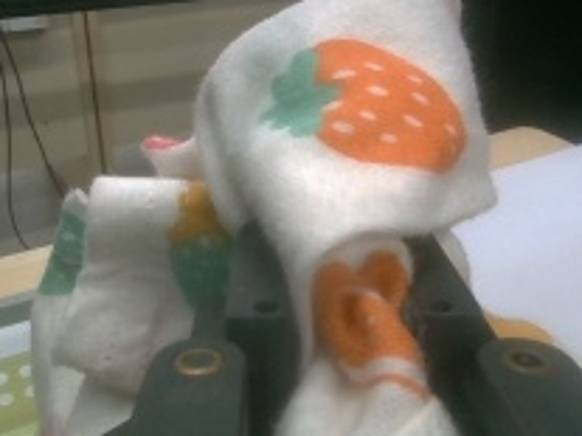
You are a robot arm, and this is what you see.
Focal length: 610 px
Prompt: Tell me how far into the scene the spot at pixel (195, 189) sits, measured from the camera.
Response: 121 millimetres.

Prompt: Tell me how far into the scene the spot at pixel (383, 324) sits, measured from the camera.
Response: 78 millimetres.

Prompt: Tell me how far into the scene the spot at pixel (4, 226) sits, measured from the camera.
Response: 1465 millimetres.

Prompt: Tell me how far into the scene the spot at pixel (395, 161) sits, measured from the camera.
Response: 93 millimetres.

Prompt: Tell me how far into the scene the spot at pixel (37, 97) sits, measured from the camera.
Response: 1399 millimetres.

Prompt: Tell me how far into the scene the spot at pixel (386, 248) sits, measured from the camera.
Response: 88 millimetres.

